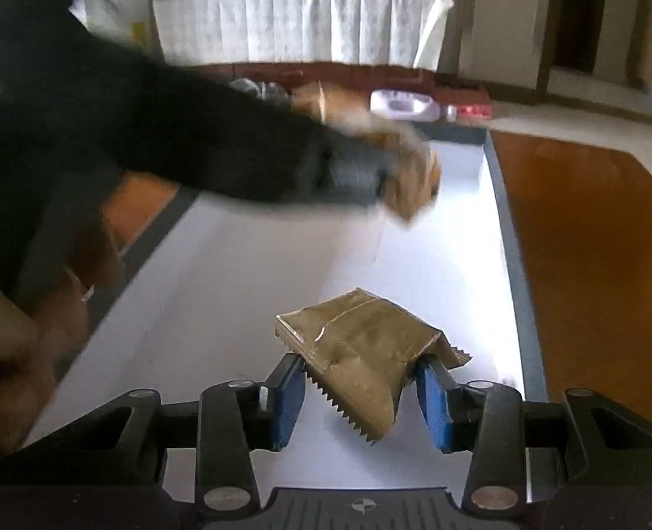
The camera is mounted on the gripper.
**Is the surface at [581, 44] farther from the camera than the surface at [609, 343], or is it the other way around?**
The surface at [581, 44].

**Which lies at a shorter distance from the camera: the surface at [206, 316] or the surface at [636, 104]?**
The surface at [206, 316].

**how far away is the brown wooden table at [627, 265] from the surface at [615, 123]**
195.5 cm.

